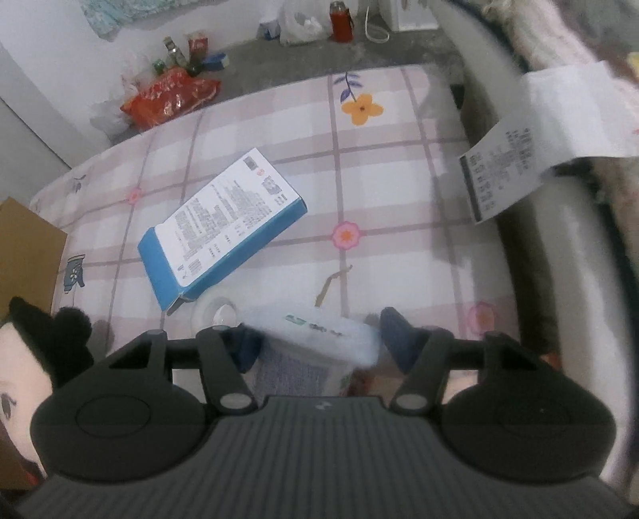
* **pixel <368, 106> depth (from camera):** 23 centimetres
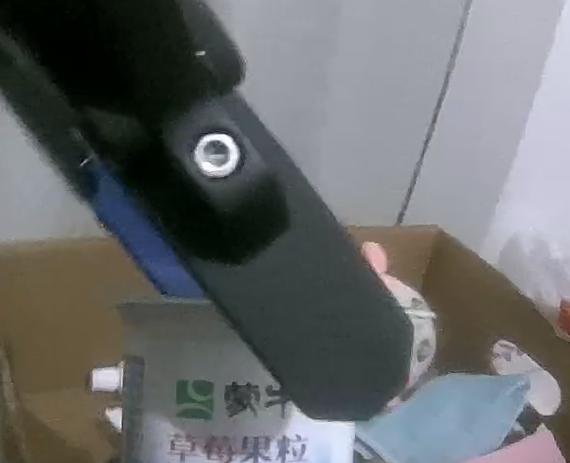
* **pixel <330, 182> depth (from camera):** 170 centimetres
